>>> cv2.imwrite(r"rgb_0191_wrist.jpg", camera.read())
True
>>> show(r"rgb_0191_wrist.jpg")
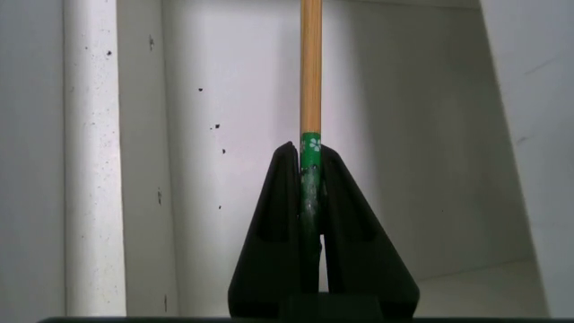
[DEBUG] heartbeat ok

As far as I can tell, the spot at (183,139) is 9 inches from the camera.
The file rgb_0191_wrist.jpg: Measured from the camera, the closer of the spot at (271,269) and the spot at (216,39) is the spot at (271,269).
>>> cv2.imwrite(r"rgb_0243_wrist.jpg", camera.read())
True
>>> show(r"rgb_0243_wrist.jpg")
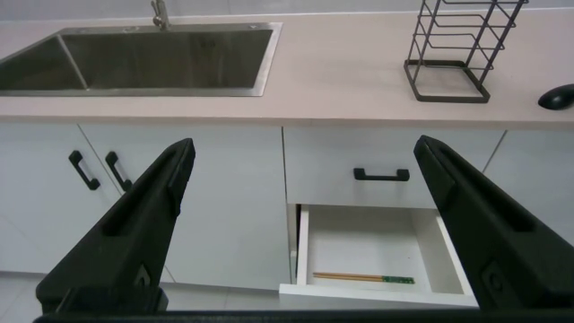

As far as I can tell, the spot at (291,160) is 23 inches from the camera.
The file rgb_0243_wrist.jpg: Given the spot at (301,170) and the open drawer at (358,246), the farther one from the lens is the open drawer at (358,246).
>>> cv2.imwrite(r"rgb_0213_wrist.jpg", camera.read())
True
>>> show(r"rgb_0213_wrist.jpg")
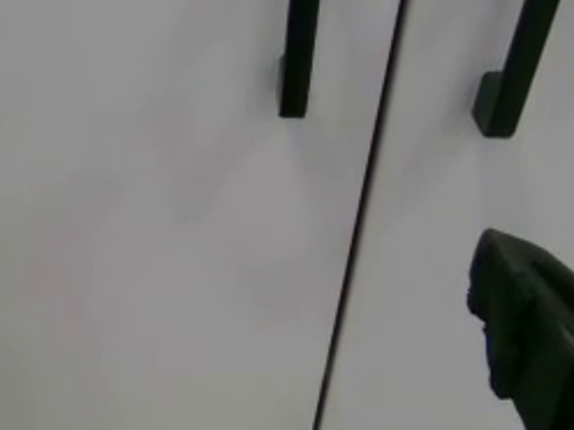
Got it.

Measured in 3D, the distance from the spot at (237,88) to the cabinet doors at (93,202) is 4 inches.
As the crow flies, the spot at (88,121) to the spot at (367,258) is 6 inches.
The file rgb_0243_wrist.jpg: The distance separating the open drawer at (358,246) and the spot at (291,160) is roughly 14 inches.
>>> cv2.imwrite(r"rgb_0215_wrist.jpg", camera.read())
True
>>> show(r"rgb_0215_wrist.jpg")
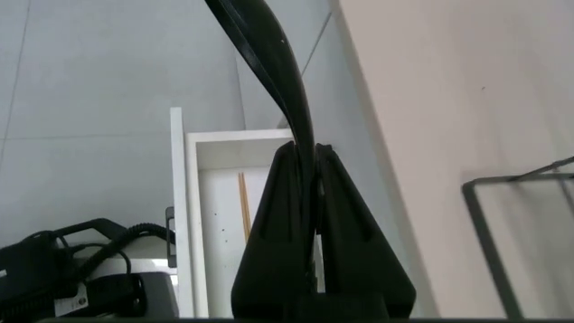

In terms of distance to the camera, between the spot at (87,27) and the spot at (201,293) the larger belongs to the spot at (87,27).
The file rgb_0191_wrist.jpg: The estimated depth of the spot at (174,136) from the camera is 9 inches.
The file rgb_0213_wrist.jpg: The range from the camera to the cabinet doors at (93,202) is 15 inches.
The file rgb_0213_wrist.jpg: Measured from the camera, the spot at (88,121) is 14 inches away.
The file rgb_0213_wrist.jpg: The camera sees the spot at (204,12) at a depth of 13 inches.
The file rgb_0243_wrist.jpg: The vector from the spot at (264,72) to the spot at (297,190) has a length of 10 inches.
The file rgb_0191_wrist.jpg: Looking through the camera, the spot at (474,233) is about 11 inches away.
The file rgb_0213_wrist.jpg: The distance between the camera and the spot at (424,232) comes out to 16 inches.
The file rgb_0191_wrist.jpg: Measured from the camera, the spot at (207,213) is 9 inches away.
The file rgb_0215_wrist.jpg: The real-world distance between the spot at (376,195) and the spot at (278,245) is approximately 9 inches.
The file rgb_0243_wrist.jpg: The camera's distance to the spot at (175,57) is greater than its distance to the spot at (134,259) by 33 inches.
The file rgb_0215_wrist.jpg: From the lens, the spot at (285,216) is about 3 inches away.
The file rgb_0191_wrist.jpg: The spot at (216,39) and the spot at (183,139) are 4 inches apart.
